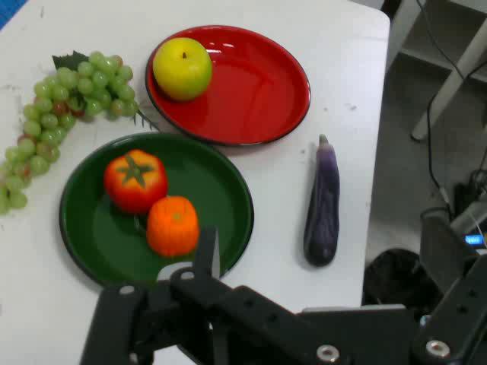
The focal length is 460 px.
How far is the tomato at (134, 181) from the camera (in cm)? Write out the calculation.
Physical size ≈ 7.1 cm
Edge pixels: (112, 201), (159, 160)
Apparent size = √((159 − 112)² + (201 − 160)²) = 62 px
Distance = focal length × physical size ÷ apparent size = 460 × 7.1 ÷ 62 = 52.7 cm
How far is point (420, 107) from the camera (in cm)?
161.4
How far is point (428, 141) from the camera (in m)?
1.529
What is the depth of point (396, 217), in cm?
133.6
